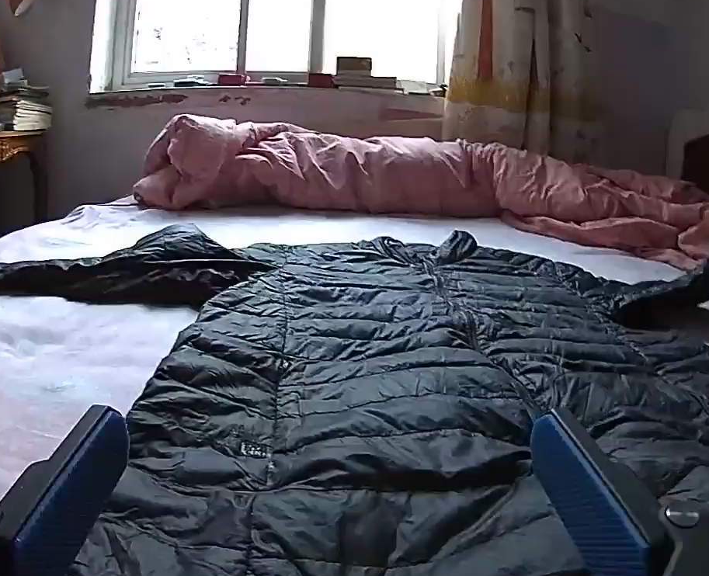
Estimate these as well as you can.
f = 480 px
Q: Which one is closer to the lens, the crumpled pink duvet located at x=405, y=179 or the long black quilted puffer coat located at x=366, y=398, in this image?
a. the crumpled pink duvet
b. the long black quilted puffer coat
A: b. the long black quilted puffer coat
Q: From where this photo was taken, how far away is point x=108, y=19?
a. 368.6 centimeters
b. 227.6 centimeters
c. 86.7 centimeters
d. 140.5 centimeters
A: d. 140.5 centimeters
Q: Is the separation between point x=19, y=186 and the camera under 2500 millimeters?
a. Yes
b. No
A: a. Yes
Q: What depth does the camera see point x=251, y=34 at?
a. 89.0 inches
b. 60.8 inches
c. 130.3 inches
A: b. 60.8 inches
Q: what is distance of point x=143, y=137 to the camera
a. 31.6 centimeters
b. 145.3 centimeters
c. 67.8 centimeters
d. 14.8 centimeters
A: b. 145.3 centimeters
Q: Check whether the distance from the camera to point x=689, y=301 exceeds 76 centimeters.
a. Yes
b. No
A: b. No
